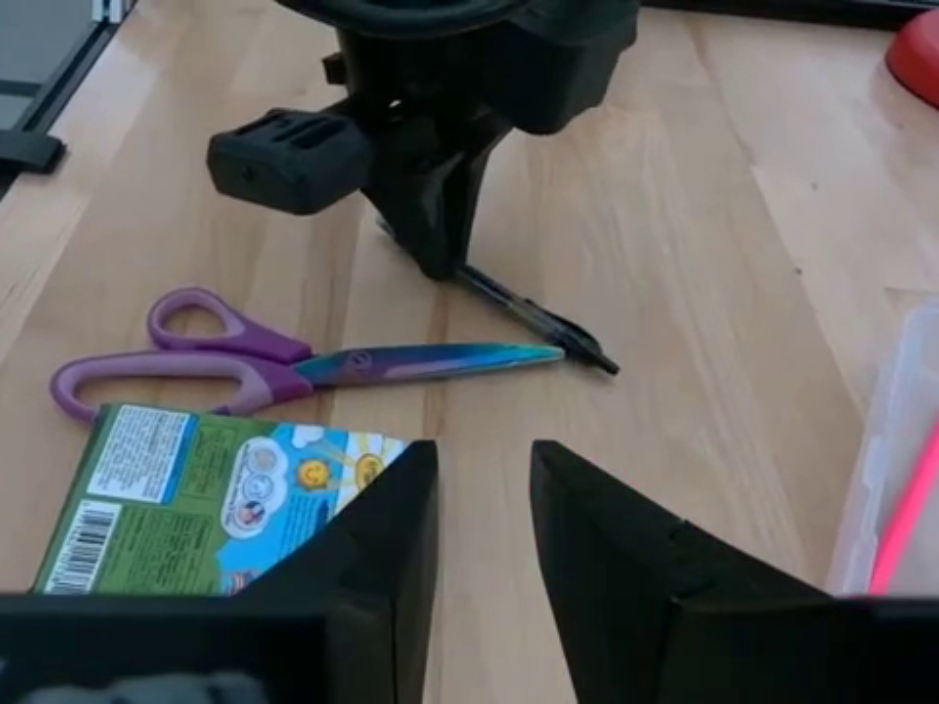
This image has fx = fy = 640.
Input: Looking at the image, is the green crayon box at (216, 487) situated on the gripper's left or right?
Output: Left
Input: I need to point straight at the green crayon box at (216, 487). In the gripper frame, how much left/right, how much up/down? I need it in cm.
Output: 7.8 cm left / 5.7 cm down
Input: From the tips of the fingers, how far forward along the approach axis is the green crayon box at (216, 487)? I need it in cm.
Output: 8.3 cm
